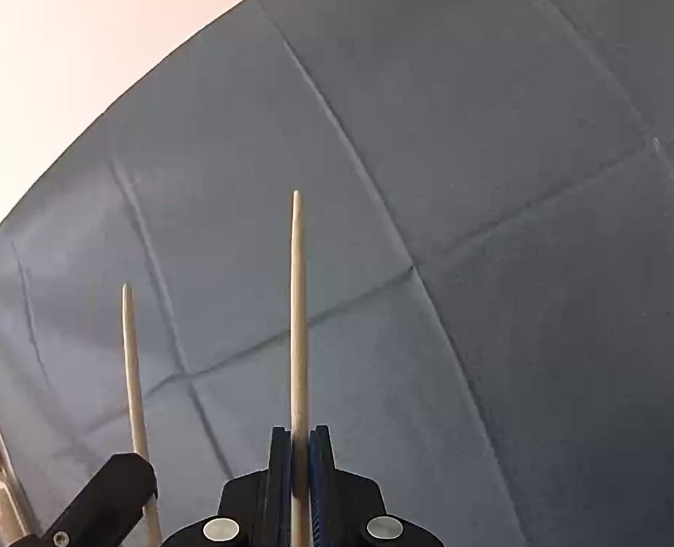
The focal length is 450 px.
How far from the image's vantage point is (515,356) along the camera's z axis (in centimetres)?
28.2

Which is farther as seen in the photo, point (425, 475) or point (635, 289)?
point (425, 475)

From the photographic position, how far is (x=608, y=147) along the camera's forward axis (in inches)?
10.64

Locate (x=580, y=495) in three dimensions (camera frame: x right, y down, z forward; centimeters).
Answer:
(17.9, 14.9, 25.9)

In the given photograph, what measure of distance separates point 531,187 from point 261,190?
8.01 inches

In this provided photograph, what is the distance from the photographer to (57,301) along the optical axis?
0.427 metres

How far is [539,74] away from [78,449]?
56.4 cm

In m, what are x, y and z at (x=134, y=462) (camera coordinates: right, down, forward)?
(-0.066, 0.061, 0.127)

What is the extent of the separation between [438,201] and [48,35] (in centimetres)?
56.9

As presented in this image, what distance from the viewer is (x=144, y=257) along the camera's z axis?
38.6cm

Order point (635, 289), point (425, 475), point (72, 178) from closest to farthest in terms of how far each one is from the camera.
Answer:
point (635, 289) < point (425, 475) < point (72, 178)

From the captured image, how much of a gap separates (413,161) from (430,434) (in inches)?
7.59

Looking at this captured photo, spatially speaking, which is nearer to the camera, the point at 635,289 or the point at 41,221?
the point at 635,289

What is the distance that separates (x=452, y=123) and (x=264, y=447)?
0.286m

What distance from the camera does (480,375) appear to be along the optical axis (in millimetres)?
289

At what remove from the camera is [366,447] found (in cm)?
31.0

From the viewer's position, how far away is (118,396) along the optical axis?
388mm

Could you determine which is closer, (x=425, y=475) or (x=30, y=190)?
(x=425, y=475)

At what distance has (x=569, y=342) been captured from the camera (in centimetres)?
27.1

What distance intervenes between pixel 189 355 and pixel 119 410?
0.110 metres

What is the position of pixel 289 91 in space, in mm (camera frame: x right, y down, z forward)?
(-36, -151, 350)

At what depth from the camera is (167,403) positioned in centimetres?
36.7

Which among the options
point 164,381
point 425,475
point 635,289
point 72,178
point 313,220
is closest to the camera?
point 635,289
